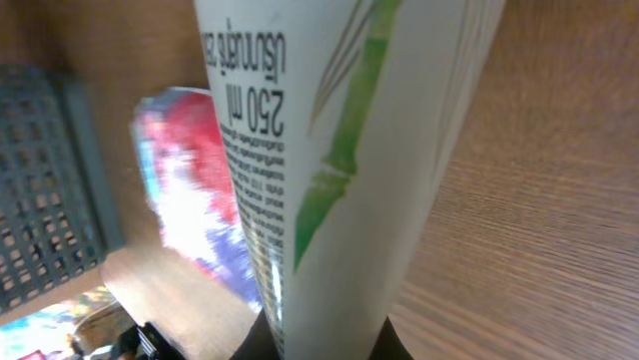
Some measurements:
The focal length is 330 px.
Q1. does the spot at <106, 338> sit closer to the lens than the spot at <54, 138> does
A1. no

Q2. Camera distance of the spot at <232, 274>? Round it.
A2. about 0.21 m

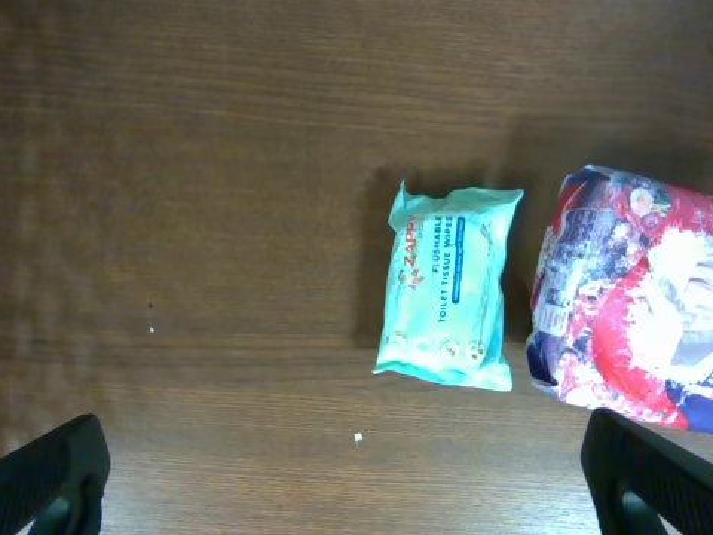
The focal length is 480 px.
Q3. does the spot at <181, 201> sit closer to the lens than the spot at <611, 458> does
A3. no

Q4. Camera distance of the spot at <636, 49>? Round it.
A4. about 0.32 m

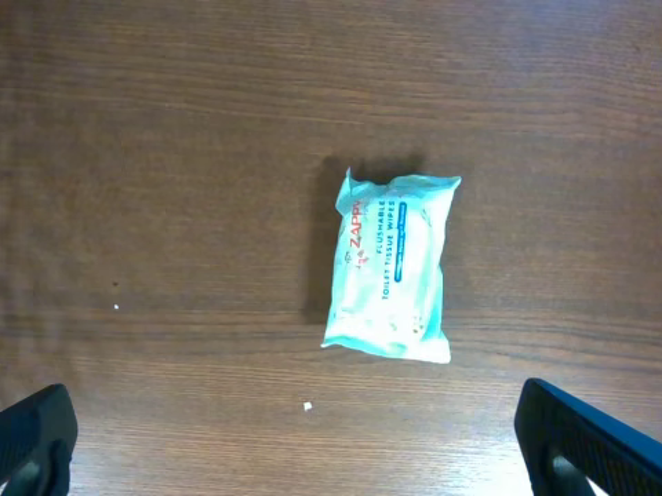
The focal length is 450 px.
Q5. Camera distance of the spot at <584, 262>? Round it.
A5. about 0.34 m

